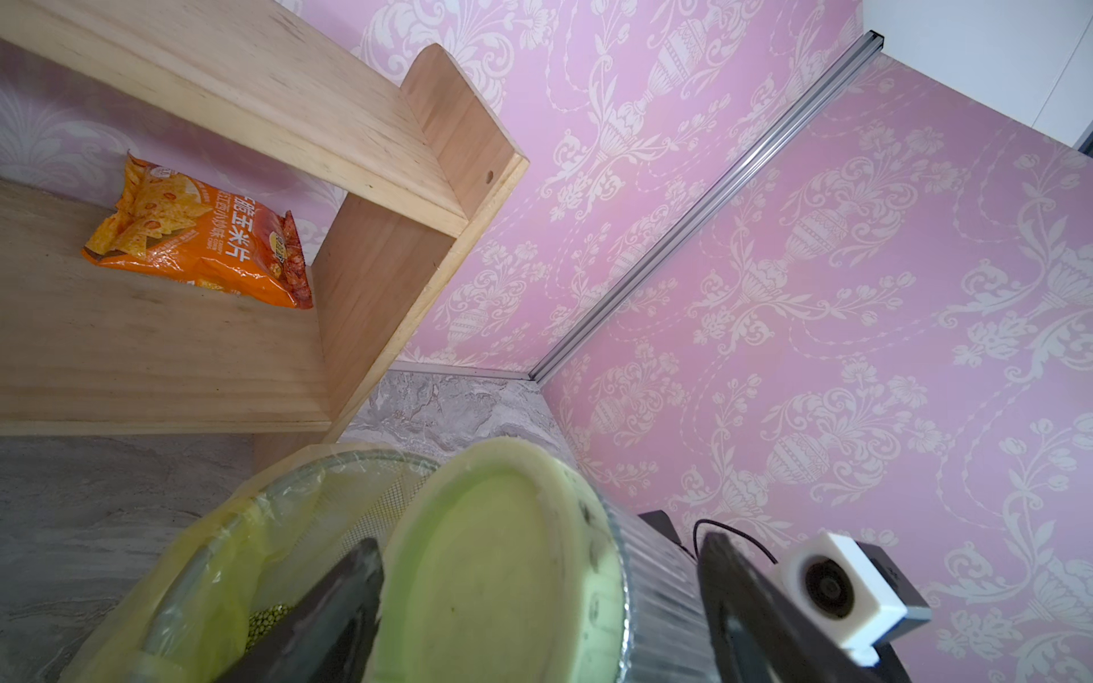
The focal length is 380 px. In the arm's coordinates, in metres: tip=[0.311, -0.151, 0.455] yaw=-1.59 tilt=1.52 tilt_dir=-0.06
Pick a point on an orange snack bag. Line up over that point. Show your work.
Orange snack bag: pixel (184, 231)
Where the gripper would land: (542, 552)
Error right in the image ≈ -0.225 m
Error up in the image ≈ 0.249 m
Image right, in the arm's axes = (cos(yaw), sin(yaw)) = (cos(-1.59), sin(-1.59)) = (-0.019, -1.000)
Image up, in the arm's axes = (-sin(yaw), cos(yaw)) = (1.000, -0.019)
Move = error right × image right + error up × image up = -0.225 × (-0.019, -1.000) + 0.249 × (1.000, -0.019) = (0.253, 0.220) m
New position = tip + move = (0.311, -0.151) + (0.253, 0.220) = (0.564, 0.069) m
Length of the move = √(0.253² + 0.220²) = 0.335 m
Lined up before the move (within 0.02 m)? 0.335 ≥ 0.02, so no
